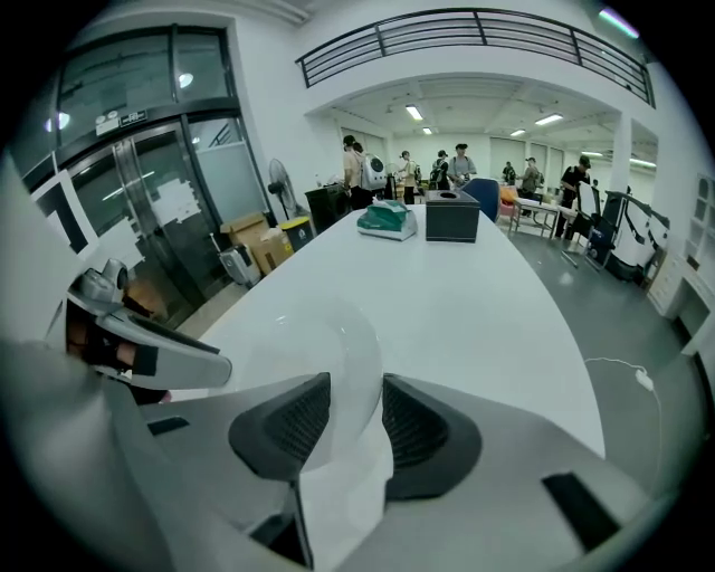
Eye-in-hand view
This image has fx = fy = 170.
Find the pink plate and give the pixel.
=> No pink plate in view.
